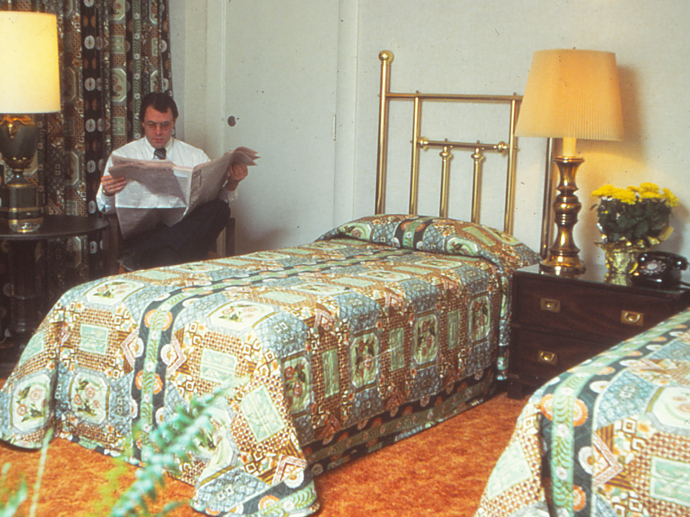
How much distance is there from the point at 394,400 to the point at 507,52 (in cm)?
158

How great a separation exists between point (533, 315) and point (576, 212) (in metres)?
0.42

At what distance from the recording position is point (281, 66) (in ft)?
13.3

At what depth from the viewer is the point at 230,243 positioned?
392cm

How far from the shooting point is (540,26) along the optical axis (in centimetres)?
330

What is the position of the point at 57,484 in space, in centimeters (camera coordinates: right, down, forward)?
(-75, 59, 223)

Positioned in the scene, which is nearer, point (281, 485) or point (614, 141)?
point (281, 485)

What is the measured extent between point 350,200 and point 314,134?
0.37 meters

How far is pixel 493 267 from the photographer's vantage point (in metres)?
3.05

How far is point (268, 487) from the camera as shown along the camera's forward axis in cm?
206

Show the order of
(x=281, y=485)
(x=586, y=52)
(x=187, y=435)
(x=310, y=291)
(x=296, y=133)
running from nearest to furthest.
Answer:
(x=187, y=435) < (x=281, y=485) < (x=310, y=291) < (x=586, y=52) < (x=296, y=133)

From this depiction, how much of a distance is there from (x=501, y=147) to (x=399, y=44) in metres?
0.66

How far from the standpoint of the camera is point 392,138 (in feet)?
12.2

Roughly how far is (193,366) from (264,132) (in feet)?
7.01

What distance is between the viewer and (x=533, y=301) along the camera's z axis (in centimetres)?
296

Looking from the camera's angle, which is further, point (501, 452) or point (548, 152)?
point (548, 152)

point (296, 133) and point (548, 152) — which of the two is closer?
point (548, 152)

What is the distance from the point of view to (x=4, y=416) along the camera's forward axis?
97.6 inches

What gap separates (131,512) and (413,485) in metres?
1.82

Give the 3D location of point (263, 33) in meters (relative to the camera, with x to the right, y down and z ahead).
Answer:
(-0.39, -1.08, 4.09)

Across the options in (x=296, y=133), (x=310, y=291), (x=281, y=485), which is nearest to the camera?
(x=281, y=485)

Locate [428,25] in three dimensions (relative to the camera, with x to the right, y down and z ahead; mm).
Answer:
(350, -977, 3574)

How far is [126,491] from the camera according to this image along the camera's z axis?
1.82 feet
